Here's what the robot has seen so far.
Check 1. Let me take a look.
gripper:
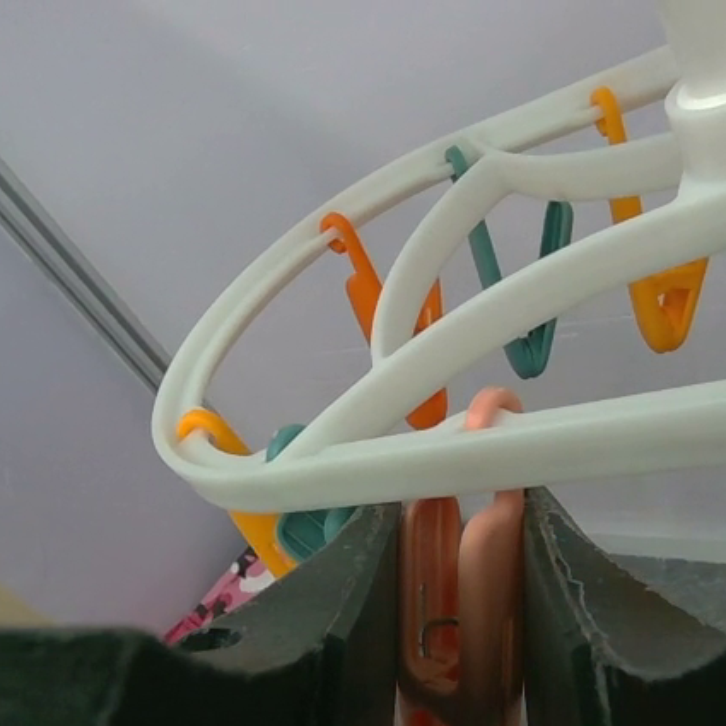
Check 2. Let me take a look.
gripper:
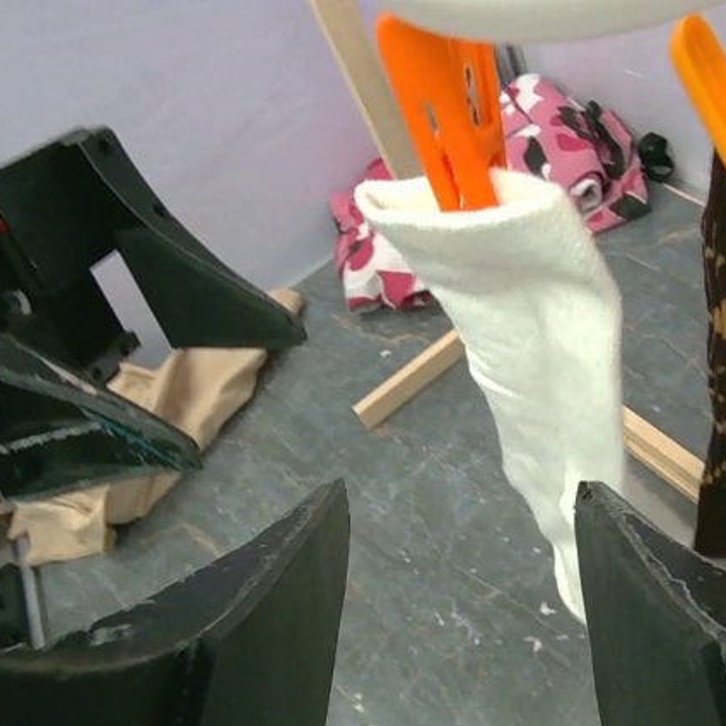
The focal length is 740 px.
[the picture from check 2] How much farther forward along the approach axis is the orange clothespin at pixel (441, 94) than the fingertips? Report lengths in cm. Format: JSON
{"value_cm": 6.5}
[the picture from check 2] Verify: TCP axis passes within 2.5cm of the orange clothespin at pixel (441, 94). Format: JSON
{"value": false}
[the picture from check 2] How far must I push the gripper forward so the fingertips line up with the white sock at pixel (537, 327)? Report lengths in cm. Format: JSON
{"value_cm": 4.3}
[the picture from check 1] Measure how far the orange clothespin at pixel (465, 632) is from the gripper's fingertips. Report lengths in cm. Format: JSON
{"value_cm": 3.5}
